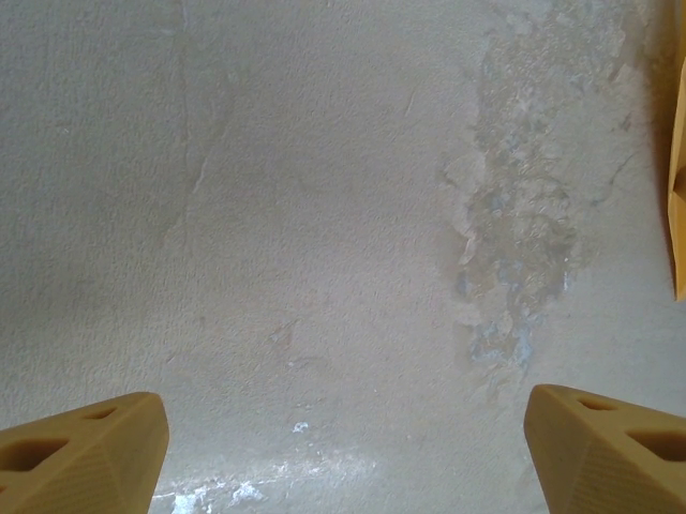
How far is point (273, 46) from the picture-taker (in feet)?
0.453

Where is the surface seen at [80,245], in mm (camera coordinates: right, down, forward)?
(-73, -2, 117)

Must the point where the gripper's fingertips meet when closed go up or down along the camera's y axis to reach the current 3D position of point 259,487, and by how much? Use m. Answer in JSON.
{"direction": "down", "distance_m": 0.048}

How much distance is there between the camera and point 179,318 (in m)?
0.131

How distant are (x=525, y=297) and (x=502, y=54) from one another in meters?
0.112

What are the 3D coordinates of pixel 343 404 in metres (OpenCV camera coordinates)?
(0.002, 0.057, 0.159)

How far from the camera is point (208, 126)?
131 mm

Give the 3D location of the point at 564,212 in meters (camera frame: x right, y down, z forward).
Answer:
(0.114, -0.021, 0.210)

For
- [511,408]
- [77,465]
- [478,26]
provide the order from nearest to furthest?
[77,465], [478,26], [511,408]

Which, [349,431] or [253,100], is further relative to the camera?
[349,431]

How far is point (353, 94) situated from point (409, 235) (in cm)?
5.8

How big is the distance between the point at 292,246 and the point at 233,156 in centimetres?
3.6

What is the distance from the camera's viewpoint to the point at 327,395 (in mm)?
156

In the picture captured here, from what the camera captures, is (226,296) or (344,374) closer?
(226,296)

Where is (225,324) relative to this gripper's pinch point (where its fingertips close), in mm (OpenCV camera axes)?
(-38, -11, 43)

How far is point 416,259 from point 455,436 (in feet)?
0.275

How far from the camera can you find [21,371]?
113 millimetres

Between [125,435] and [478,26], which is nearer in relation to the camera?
[125,435]

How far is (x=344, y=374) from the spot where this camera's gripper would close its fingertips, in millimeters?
66

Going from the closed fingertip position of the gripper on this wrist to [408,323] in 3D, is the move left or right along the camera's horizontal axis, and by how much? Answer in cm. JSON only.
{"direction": "right", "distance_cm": 2.8}

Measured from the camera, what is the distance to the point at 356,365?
0.161m

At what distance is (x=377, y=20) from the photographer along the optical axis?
15.5cm

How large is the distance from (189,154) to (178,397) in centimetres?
7.7

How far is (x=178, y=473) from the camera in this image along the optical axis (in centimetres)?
13.3

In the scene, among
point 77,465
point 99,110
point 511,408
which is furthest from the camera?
point 511,408

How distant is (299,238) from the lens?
0.147 metres

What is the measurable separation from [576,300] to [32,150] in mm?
240
